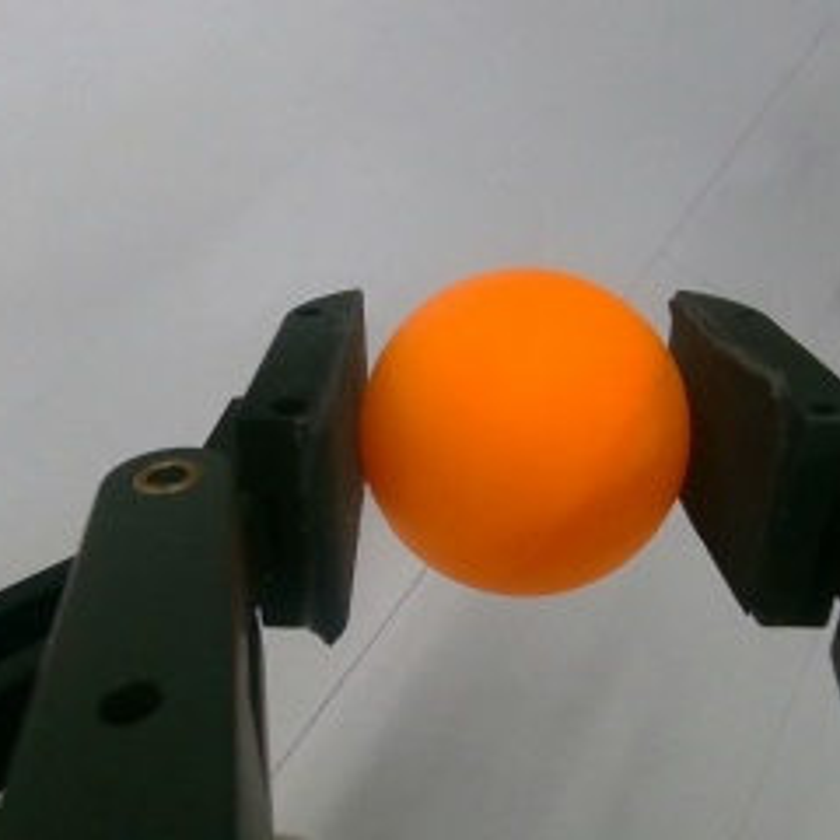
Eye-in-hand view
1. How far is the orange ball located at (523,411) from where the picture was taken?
86 mm.
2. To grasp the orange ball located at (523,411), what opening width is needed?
41 mm.
